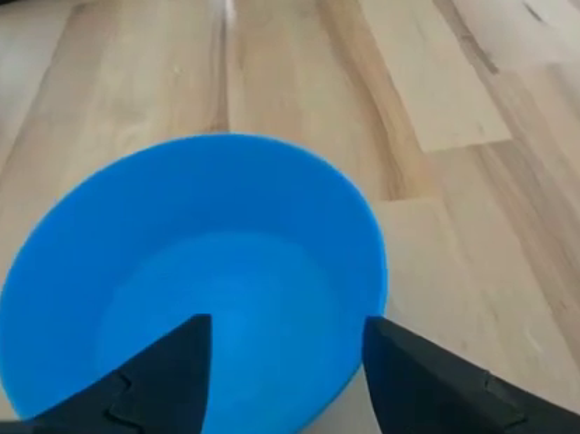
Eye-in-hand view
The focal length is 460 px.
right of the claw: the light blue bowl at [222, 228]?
Nope

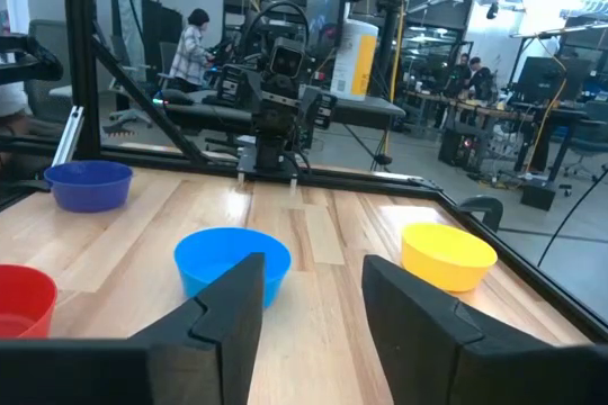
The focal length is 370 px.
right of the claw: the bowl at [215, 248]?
Nope

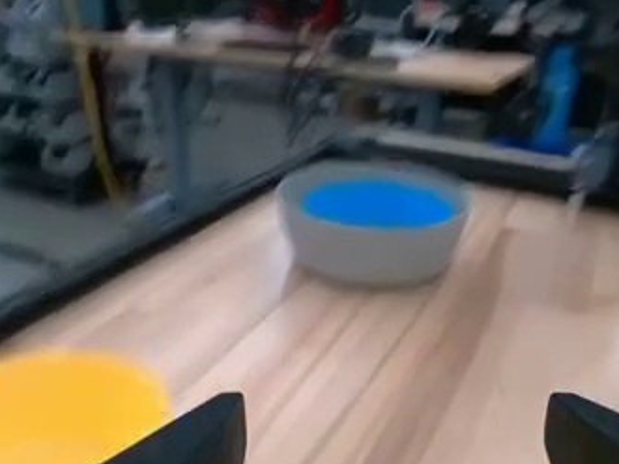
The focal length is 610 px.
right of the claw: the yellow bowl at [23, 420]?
Nope

